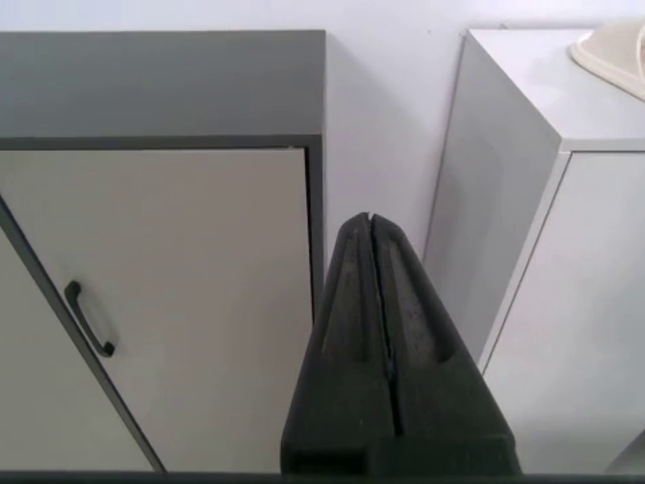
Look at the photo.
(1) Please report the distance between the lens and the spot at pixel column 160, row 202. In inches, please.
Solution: Estimated at 14.0 in.
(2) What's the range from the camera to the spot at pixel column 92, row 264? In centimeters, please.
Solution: 39.8 cm.
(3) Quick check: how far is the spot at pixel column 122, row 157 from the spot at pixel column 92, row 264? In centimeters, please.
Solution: That's roughly 11.7 cm.
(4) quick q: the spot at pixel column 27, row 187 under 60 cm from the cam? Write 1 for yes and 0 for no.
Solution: 1
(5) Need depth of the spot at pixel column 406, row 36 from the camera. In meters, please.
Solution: Maybe 0.539 m.
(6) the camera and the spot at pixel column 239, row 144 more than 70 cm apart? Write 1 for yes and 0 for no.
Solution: 0
